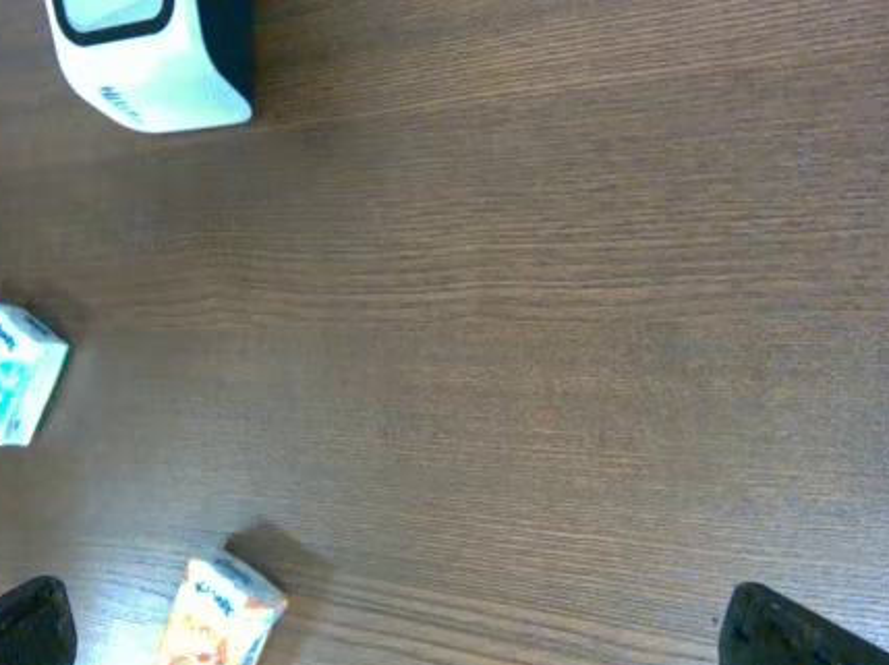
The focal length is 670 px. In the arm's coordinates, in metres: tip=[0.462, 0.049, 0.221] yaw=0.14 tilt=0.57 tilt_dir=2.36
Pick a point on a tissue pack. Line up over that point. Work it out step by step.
Tissue pack: pixel (7, 384)
Spot straight below the gripper: (577, 457)
Error right in the picture ≈ -0.332 m
Error up in the picture ≈ 0.032 m
Picture right, in the arm's axes = (cos(yaw), sin(yaw)) = (cos(0.14), sin(0.14)) = (0.990, 0.140)
Picture up, in the arm's axes = (-sin(yaw), cos(yaw)) = (-0.140, 0.990)
Move = error right × picture right + error up × picture up = -0.332 × (0.990, 0.140) + 0.032 × (-0.140, 0.990) = (-0.333, -0.015) m
Goal = tip + move = (0.462, 0.049) + (-0.333, -0.015) = (0.129, 0.034) m
Length of the move = √((-0.333)² + (-0.015)²) = 0.333 m
Lined up before the move (within 0.02 m)? 0.333 ≥ 0.02, so no
